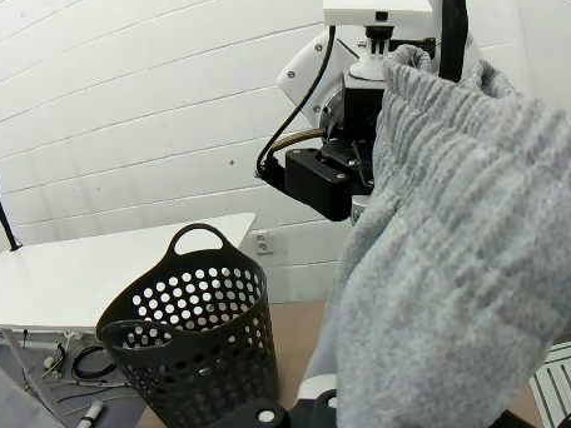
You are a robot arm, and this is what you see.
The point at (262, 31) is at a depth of 1.6 metres.
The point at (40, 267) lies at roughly 1.3 metres from the camera.
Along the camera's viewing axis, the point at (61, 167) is 1.9 metres out.
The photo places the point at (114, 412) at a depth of 2.0 metres.
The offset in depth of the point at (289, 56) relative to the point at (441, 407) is 1.5 metres.
